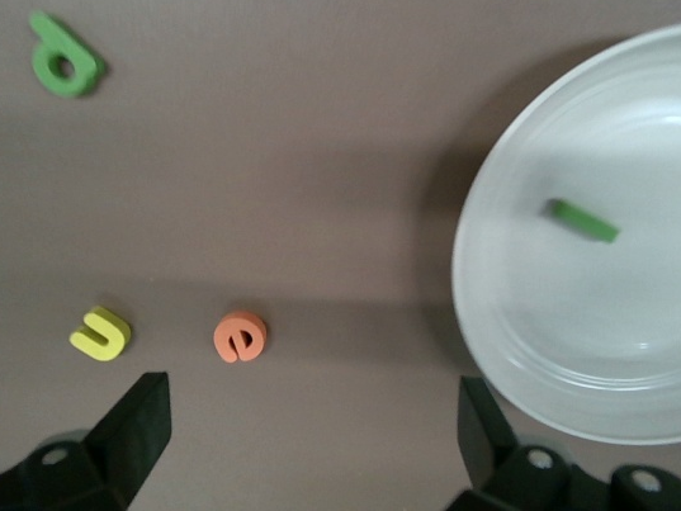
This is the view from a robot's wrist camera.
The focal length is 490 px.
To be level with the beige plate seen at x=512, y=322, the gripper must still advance 8.0 centimeters.
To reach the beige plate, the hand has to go right.
